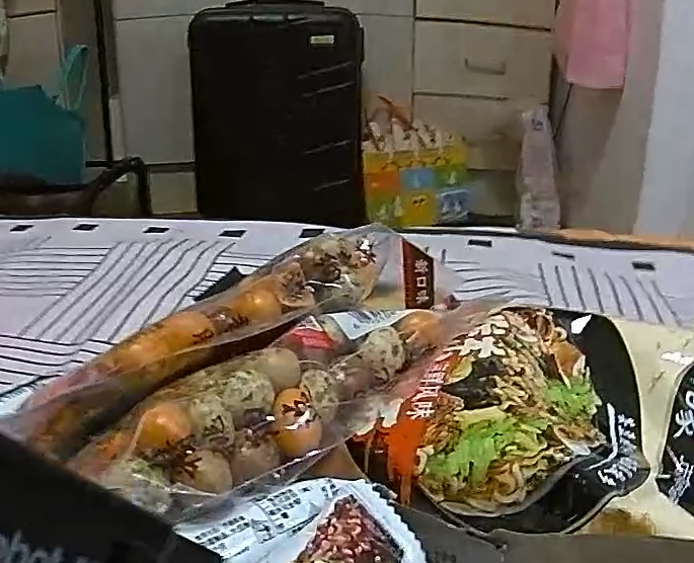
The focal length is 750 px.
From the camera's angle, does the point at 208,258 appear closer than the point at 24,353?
No

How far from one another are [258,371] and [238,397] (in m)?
0.014

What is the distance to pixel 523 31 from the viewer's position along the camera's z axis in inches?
69.27

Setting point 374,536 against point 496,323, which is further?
point 496,323

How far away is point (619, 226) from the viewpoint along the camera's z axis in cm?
136.7

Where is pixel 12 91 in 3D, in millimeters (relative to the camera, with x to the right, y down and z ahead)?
(-677, -425, 1446)

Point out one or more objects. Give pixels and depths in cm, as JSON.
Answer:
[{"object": "noodle pack", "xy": [568, 428], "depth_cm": 22.6}]

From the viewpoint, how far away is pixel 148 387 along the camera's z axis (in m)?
0.214

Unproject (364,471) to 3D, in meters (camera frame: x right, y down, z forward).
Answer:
(0.006, 0.056, 0.218)

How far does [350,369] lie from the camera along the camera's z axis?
237 millimetres

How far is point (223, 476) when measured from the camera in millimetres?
188

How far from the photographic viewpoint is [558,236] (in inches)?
21.50

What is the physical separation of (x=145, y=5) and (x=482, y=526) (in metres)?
1.684

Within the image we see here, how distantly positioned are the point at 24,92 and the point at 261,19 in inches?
20.27

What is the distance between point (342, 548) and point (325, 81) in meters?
1.476

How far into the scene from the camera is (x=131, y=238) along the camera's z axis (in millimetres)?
510

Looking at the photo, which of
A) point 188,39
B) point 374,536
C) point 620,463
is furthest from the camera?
point 188,39

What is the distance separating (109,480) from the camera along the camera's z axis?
0.184m
